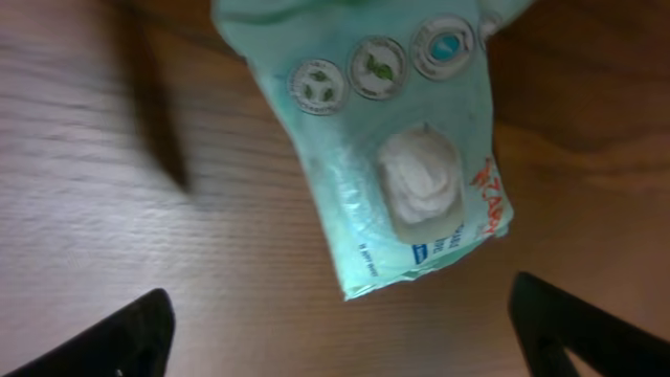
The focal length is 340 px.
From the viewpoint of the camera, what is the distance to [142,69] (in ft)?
0.310

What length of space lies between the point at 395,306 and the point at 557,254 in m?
0.113

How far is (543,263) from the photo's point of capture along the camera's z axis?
8.33 inches

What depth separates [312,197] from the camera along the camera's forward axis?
0.133 m

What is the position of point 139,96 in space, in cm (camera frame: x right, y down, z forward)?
(-5.6, -2.6, 9.7)

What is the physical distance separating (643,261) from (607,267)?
0.039m

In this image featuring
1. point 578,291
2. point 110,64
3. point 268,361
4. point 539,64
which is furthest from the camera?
point 578,291

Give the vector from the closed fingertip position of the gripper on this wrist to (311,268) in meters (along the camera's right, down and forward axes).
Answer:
(-0.009, 0.001, 0.056)

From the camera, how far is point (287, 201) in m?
0.130

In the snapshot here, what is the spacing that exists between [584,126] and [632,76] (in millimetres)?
29

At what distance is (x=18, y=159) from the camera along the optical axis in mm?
95

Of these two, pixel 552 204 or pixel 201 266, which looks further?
pixel 552 204

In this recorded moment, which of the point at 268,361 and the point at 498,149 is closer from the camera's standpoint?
the point at 498,149

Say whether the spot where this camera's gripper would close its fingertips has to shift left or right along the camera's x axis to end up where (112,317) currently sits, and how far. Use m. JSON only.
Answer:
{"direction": "left", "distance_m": 0.048}

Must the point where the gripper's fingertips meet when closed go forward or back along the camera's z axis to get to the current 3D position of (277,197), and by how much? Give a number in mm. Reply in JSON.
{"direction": "forward", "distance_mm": 33}

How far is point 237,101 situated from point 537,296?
98 mm

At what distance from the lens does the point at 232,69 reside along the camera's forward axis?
102mm

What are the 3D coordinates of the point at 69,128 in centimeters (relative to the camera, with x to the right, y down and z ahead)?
(-7.5, -1.7, 9.6)

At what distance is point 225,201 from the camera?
12.2 cm

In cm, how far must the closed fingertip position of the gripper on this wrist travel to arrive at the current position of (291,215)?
4.8

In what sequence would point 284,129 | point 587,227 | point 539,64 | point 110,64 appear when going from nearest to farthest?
point 110,64
point 284,129
point 539,64
point 587,227

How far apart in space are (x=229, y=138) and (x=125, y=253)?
0.186 feet

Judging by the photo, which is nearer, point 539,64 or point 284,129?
point 284,129

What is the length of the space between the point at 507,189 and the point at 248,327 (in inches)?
5.54

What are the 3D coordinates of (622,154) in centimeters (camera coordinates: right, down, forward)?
(15.8, -1.8, 18.3)

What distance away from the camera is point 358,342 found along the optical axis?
190mm

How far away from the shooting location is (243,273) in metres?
0.141
